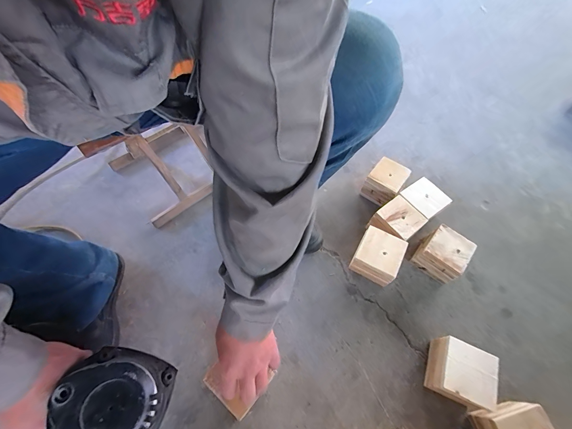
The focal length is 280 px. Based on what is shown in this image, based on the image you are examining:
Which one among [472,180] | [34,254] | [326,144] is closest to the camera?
[326,144]

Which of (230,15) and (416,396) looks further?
(416,396)

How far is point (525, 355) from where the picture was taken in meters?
0.592

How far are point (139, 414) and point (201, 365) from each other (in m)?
0.292

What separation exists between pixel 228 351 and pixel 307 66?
395 mm

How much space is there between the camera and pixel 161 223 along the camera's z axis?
69.4cm

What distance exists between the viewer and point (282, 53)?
0.175 meters

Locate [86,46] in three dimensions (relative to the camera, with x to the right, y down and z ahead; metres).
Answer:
(-0.127, -0.108, 0.177)

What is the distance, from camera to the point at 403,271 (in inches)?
26.54

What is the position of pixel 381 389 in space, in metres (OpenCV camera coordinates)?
(0.190, 0.348, 0.548)

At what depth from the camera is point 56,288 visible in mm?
453

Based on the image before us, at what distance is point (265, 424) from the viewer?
51.4 centimetres

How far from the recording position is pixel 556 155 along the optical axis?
961mm

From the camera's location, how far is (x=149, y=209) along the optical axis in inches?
28.78

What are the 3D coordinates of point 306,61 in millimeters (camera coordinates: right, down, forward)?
(14, -103, 186)

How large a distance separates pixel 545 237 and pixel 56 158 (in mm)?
1138

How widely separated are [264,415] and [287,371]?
8.4cm

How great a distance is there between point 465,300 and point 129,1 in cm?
78.9

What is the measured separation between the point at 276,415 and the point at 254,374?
0.577ft

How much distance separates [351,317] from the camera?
2.016 ft

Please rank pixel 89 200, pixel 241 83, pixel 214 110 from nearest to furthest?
pixel 241 83 < pixel 214 110 < pixel 89 200

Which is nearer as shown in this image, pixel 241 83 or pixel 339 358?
pixel 241 83

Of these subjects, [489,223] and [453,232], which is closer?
[453,232]
